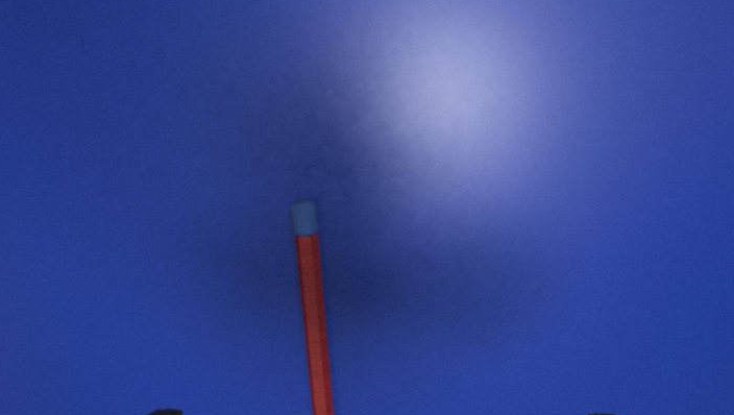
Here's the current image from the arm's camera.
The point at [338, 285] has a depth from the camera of 21.0 cm.
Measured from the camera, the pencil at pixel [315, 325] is 20.4 cm away.
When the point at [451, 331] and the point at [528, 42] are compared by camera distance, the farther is the point at [451, 331].
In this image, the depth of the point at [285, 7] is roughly 18.6 cm.
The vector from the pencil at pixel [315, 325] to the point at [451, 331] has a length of 6.3 cm.
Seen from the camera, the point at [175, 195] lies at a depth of 20.5 cm.
